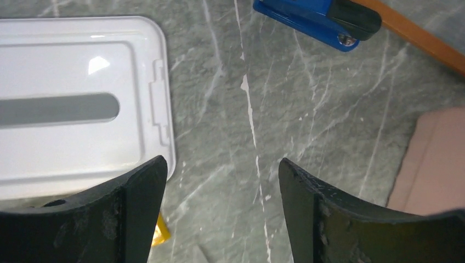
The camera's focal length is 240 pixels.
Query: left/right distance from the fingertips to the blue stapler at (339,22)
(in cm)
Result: 12.9 to the right
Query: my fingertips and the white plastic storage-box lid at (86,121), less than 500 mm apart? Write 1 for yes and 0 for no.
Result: 1
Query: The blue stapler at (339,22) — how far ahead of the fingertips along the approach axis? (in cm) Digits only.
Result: 19.3
